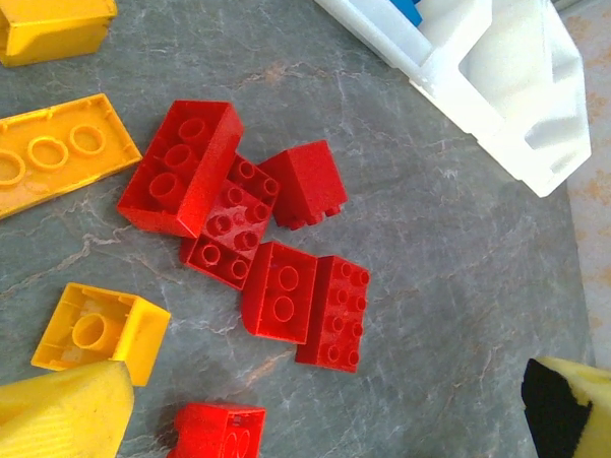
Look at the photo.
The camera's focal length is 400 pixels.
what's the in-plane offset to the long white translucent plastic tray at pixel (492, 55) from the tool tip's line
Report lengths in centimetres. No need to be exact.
right: 18 centimetres and up: 6 centimetres
